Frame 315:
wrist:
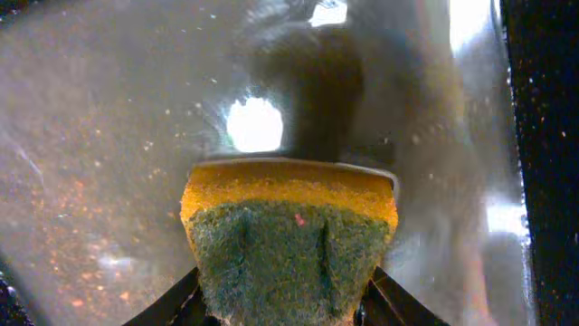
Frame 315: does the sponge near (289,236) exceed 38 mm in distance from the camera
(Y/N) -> Y.
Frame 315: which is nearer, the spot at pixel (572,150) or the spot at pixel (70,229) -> spot at pixel (572,150)
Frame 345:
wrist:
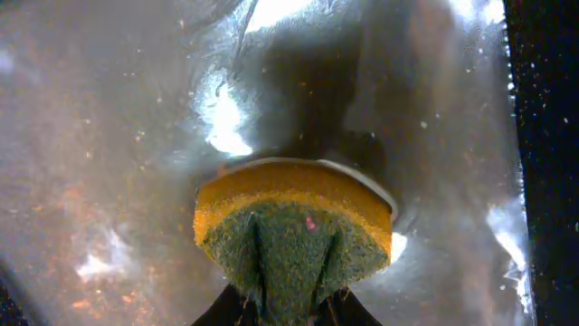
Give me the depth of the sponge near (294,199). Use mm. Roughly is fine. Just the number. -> 72
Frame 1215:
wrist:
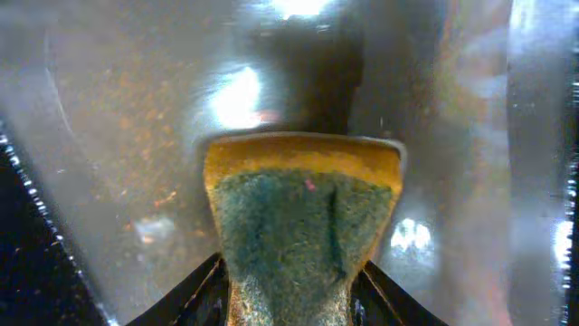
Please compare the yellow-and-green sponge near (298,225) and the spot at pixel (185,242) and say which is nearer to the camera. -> yellow-and-green sponge near (298,225)
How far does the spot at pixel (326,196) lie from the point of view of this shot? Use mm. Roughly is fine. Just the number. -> 72
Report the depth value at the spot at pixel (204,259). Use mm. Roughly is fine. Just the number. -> 105
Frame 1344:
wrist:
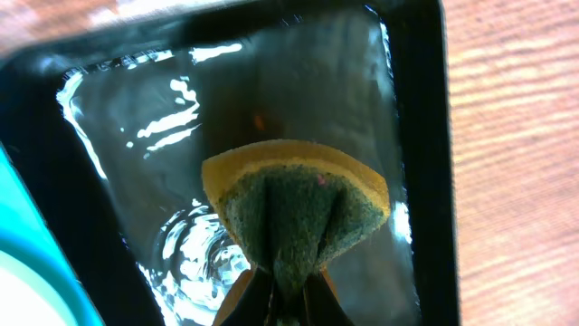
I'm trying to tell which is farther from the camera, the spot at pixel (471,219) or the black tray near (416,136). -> spot at pixel (471,219)
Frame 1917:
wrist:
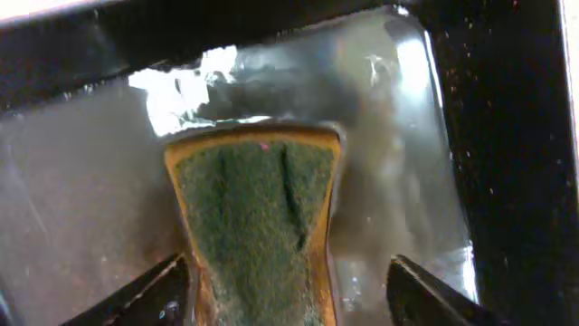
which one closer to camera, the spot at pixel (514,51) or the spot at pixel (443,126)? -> spot at pixel (514,51)
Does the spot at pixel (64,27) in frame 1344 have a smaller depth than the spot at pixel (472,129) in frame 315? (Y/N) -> N.
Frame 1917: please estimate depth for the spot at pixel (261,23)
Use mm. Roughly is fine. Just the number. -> 91
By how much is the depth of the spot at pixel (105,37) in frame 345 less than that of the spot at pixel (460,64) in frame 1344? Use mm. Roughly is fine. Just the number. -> 103
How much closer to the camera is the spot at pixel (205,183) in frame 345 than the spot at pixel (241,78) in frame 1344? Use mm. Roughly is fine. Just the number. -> 67
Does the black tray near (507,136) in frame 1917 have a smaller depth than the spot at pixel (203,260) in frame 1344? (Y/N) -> Y.
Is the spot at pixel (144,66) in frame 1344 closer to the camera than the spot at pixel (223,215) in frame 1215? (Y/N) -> N.
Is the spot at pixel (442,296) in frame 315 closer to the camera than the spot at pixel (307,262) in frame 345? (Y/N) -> N.
